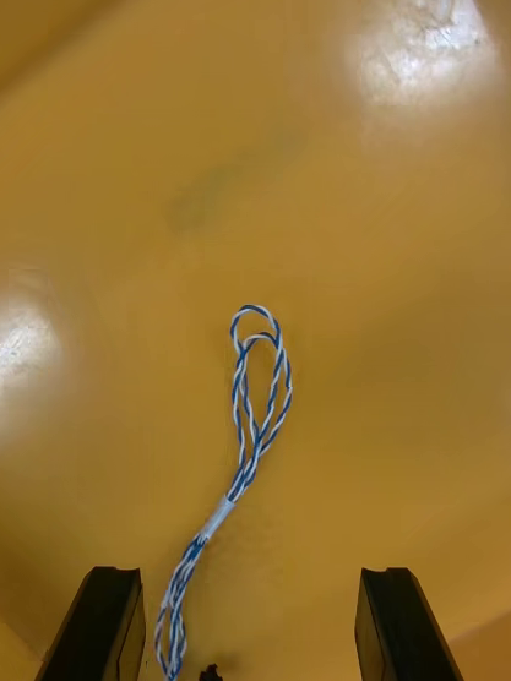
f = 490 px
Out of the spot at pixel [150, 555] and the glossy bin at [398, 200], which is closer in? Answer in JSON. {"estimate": "glossy bin at [398, 200]"}
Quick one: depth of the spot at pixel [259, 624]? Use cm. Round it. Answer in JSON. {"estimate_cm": 19}
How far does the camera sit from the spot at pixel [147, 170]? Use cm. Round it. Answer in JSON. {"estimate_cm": 16}
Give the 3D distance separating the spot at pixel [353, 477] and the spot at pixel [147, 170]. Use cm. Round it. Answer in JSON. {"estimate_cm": 13}
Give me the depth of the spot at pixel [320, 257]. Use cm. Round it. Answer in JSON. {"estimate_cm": 17}
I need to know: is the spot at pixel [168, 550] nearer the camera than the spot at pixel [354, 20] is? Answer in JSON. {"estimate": false}
